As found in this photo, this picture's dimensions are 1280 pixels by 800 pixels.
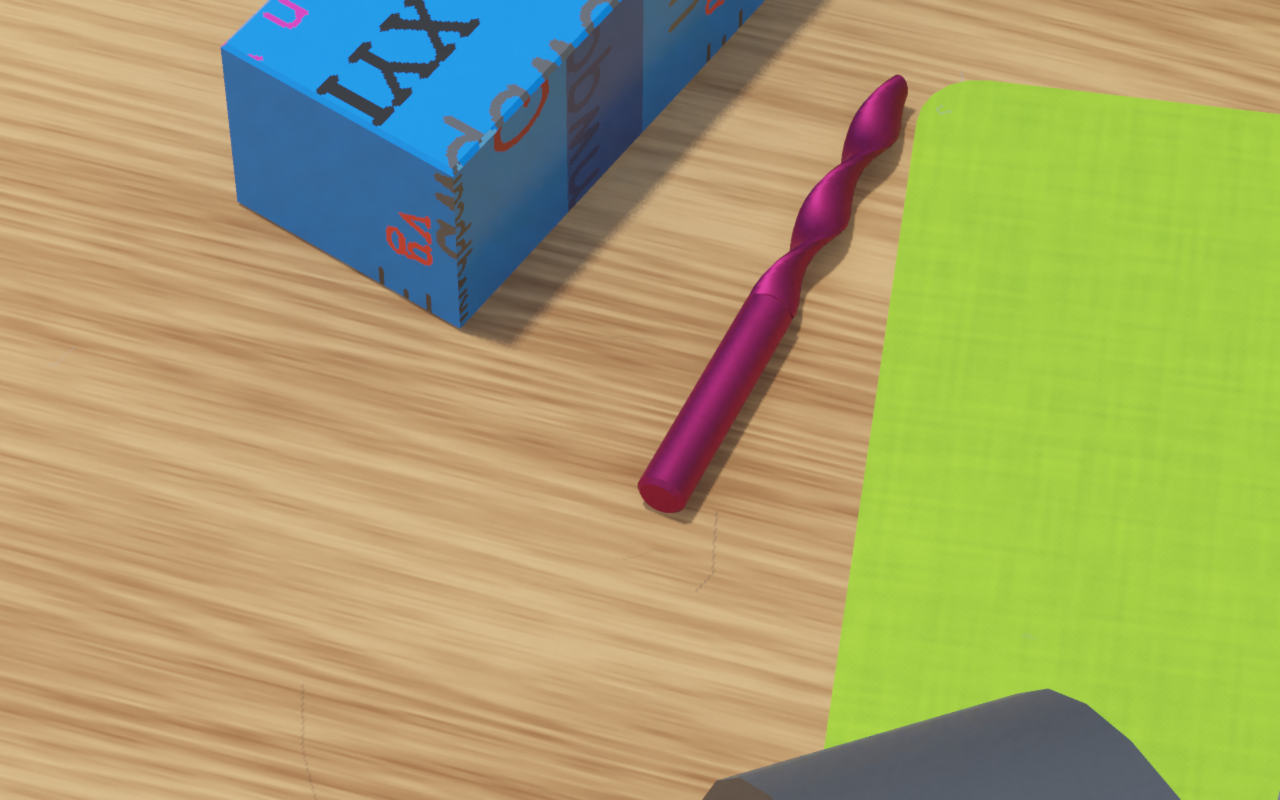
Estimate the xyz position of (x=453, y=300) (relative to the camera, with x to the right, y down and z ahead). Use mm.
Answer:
(-31, -16, 723)

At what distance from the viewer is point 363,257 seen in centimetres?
73.1

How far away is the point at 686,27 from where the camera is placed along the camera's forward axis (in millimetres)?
748

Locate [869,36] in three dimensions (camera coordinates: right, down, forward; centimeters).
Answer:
(4.0, -6.4, 76.9)

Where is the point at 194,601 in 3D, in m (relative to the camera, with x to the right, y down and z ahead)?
(-0.071, 0.032, 0.696)

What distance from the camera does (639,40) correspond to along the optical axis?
0.734 m

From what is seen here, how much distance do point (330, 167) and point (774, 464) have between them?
88 millimetres

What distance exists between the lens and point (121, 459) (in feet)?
2.339

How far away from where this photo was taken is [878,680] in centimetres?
68.7

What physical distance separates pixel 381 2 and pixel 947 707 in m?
0.149

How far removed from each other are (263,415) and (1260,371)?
16.5 centimetres

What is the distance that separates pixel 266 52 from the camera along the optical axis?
2.333 ft

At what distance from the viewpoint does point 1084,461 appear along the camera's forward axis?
71.3 cm

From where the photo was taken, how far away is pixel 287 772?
677mm

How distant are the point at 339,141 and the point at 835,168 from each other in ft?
0.285

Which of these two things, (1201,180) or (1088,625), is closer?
(1088,625)

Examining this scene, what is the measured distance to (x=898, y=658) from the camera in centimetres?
69.0

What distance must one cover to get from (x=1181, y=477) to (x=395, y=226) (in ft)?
0.442

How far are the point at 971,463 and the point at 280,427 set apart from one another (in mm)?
113

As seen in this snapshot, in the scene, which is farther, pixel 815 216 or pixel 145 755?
pixel 815 216

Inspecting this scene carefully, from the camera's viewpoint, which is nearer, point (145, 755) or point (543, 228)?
point (145, 755)
